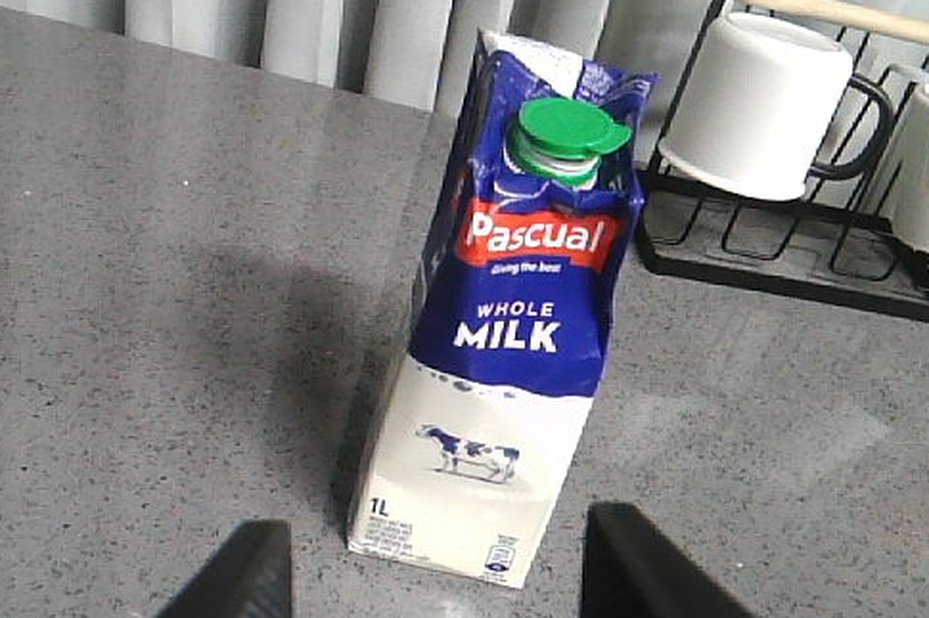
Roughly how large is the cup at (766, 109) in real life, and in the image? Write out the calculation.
True size ≈ 13.1 cm
Edges: (689, 78), (879, 155)
Apparent size = √((879 - 689)² + (155 - 78)²) = 205 px
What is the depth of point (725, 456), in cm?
49.3
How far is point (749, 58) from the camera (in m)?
0.545
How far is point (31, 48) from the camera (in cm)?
68.2
